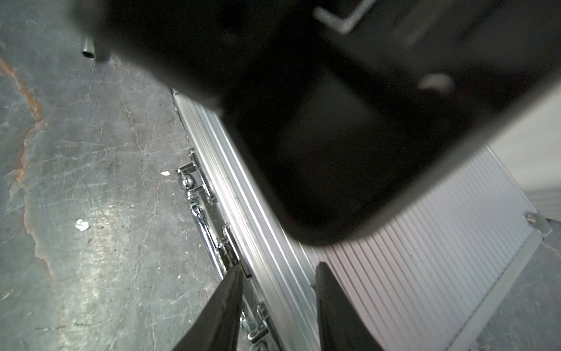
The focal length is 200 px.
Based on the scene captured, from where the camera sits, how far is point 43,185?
136 millimetres

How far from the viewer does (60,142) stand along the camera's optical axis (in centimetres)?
14.6

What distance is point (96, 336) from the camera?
4.68 inches

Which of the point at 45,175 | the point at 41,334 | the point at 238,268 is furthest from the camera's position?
the point at 45,175

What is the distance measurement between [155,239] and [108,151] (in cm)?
7.5

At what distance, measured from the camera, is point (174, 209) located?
0.150m

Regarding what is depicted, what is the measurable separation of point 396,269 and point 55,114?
263mm

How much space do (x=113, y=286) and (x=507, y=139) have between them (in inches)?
13.92

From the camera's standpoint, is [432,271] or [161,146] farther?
[161,146]

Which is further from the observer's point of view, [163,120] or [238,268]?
[163,120]

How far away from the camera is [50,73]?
0.159 meters

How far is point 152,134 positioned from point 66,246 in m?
0.089

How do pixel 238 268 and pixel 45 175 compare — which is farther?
pixel 45 175

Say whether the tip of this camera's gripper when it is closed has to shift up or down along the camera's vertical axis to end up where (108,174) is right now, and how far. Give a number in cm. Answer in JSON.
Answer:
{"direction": "up", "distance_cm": 4.7}

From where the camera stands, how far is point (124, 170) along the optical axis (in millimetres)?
150

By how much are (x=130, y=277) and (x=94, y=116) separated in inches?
4.72

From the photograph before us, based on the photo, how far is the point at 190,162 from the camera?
16.3cm

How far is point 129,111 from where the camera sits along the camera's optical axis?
0.165 m

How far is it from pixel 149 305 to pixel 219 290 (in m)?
0.090

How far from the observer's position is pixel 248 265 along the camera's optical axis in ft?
0.314

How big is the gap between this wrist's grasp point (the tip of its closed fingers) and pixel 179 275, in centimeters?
8.3

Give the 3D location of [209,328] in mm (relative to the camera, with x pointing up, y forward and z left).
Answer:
(-45, 60, 20)

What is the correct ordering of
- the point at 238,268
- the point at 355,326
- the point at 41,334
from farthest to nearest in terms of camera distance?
the point at 41,334 → the point at 238,268 → the point at 355,326

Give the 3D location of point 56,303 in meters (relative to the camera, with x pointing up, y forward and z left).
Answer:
(-0.076, 0.119, 0.133)

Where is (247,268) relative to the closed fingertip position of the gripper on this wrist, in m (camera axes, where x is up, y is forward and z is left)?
(0.005, 0.002, 0.015)

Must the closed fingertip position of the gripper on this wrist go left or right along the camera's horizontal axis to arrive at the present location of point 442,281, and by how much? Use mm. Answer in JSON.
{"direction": "right", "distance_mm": 107}

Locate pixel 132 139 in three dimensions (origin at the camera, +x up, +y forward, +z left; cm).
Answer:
(2.3, 15.8, 11.5)
